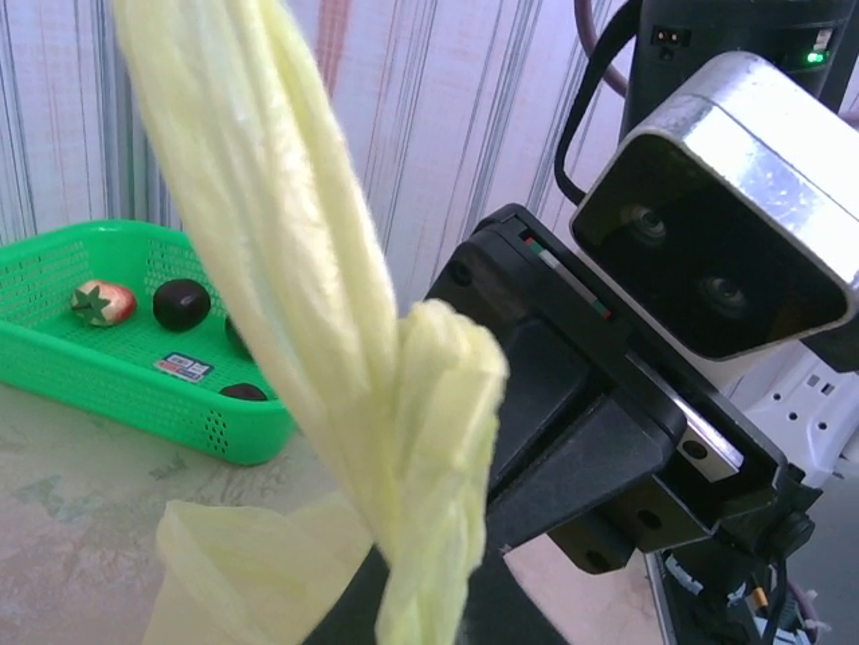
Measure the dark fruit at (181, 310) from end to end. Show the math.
Real size ≈ 6.2 cm
Edges: (181, 278), (181, 331)
Apparent size = 331 − 278 = 53 px
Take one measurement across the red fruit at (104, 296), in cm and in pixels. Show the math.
Real size ≈ 5.0 cm
Edges: (104, 281), (104, 325)
Apparent size = 325 − 281 = 44 px
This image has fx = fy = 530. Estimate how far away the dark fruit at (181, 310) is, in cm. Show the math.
Depth = focal length × real size / apparent size = 530 × 6.2 / 53 = 62.0 cm
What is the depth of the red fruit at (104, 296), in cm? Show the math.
Depth = focal length × real size / apparent size = 530 × 5.0 / 44 = 60.2 cm
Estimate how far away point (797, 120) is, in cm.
7.9
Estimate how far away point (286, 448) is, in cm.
50.5
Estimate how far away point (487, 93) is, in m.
0.633
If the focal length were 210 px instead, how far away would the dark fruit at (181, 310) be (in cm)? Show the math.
Depth = focal length × real size / apparent size = 210 × 6.2 / 53 = 24.6 cm
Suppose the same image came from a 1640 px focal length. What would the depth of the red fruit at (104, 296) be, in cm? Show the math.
Depth = focal length × real size / apparent size = 1640 × 5.0 / 44 = 186.4 cm
